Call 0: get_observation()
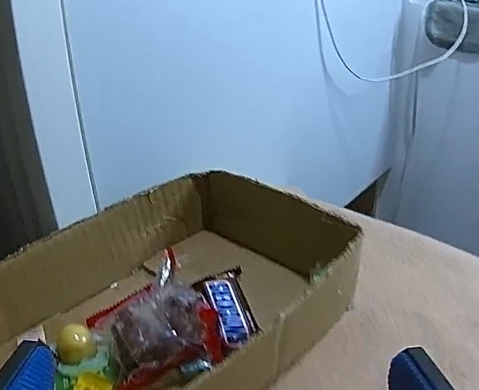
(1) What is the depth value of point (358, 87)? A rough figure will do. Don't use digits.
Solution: sixty-five centimetres
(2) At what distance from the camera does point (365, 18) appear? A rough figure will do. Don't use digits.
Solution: sixty-one centimetres
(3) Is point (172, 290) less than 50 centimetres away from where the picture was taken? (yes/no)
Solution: yes
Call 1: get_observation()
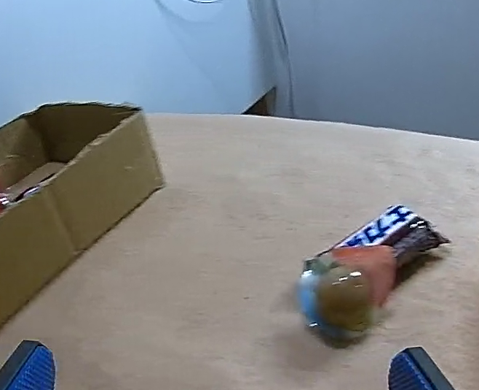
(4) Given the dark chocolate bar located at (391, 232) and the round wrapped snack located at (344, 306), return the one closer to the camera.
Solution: the round wrapped snack
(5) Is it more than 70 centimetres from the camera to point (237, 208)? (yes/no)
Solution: no
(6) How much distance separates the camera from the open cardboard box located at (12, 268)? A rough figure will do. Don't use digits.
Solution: twenty-four centimetres
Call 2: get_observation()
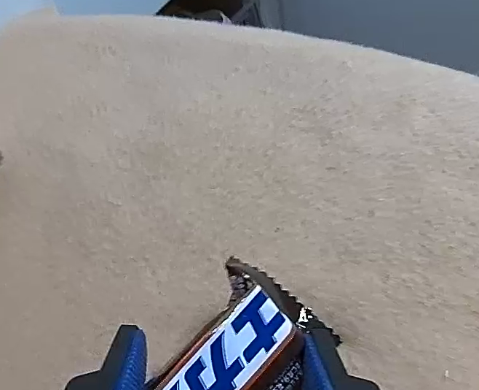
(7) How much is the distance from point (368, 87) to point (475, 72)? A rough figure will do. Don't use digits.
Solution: fifty-three centimetres
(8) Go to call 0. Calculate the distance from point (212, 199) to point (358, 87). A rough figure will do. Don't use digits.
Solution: thirty-six centimetres
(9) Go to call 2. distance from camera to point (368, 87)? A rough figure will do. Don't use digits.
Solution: eighteen centimetres
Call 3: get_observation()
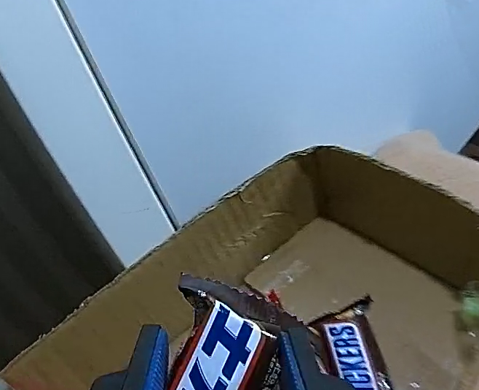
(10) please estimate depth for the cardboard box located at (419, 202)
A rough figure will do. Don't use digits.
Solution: twenty-four centimetres
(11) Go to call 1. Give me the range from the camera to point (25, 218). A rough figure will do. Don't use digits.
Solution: twenty-four centimetres
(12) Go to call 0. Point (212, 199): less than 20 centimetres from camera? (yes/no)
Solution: no
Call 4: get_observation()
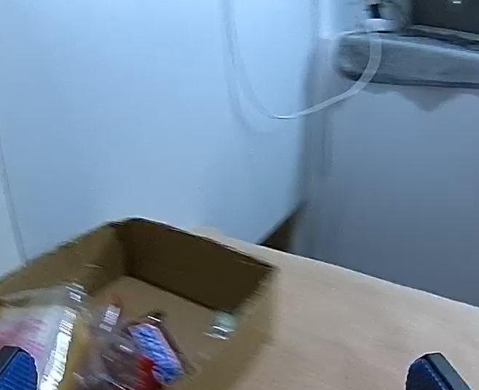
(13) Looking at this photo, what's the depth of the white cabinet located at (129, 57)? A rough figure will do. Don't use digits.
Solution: forty centimetres
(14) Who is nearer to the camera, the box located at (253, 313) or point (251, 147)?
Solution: the box located at (253, 313)
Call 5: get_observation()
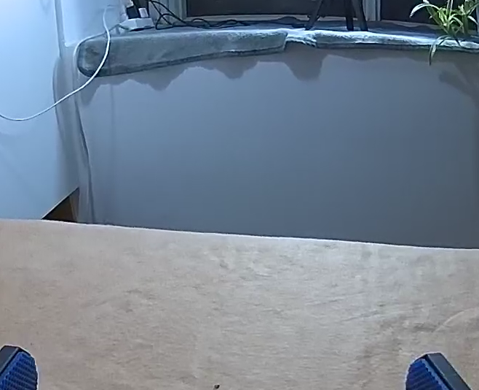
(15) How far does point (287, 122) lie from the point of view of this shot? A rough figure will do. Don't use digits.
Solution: eighty-five centimetres
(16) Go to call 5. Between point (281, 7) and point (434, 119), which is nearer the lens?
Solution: point (434, 119)
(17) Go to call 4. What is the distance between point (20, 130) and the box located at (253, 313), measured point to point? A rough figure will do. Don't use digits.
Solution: twenty-one centimetres
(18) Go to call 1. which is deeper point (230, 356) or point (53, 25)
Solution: point (53, 25)
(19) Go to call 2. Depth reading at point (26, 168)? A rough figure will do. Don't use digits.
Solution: twenty-one centimetres
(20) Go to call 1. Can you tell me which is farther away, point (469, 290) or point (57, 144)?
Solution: point (57, 144)
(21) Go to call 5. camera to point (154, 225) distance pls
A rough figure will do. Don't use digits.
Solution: ninety-eight centimetres
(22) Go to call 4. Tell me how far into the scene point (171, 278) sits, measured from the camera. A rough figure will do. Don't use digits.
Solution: thirty-nine centimetres
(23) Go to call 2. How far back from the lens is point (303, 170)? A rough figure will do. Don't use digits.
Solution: seventeen centimetres
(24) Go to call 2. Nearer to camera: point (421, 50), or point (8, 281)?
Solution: point (8, 281)
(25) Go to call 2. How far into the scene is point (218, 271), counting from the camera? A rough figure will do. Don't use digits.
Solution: fifteen centimetres
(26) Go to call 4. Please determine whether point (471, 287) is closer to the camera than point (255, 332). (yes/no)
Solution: no
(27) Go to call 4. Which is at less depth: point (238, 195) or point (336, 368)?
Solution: point (336, 368)
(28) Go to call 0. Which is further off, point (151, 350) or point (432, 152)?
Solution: point (432, 152)
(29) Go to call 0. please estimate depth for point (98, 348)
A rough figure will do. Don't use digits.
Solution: twenty-eight centimetres
